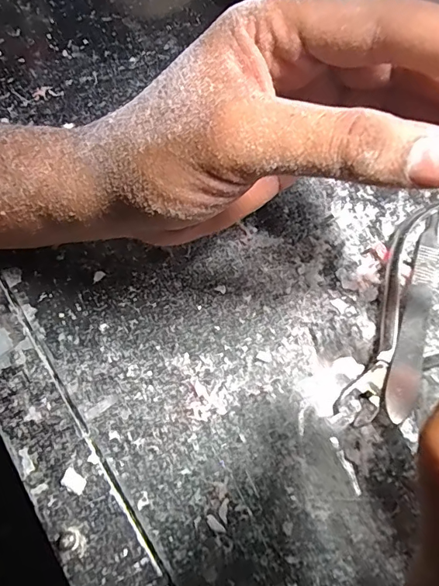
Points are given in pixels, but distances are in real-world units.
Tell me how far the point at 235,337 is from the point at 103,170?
0.11 m

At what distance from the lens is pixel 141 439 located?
211 mm

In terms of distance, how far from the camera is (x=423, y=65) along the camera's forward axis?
124 millimetres

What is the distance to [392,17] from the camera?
120 millimetres

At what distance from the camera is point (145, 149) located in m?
0.14

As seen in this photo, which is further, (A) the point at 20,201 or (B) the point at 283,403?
(B) the point at 283,403

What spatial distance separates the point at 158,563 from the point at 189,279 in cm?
12.3

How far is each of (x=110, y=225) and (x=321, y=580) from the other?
0.526 feet

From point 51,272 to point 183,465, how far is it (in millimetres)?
118

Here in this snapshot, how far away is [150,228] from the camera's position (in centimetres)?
17.6

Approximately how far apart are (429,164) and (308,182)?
138 millimetres

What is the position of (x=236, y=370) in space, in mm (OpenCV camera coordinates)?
(7, 35, 223)

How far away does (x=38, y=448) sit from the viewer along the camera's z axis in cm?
21.1

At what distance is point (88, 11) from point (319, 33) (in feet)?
0.89

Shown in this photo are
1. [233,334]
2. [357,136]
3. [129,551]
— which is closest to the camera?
[357,136]

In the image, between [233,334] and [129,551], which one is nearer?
[129,551]

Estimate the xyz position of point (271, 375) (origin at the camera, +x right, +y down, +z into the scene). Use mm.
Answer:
(23, 37, 222)

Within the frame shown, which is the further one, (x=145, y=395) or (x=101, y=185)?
(x=145, y=395)

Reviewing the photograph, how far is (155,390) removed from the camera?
21.9 centimetres

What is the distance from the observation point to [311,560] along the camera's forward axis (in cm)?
19.8

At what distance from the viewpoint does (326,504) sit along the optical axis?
20.5 centimetres

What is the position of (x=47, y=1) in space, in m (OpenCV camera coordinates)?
(-0.138, -0.233, 0.327)

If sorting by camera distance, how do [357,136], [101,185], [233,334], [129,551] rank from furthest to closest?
[233,334], [129,551], [101,185], [357,136]
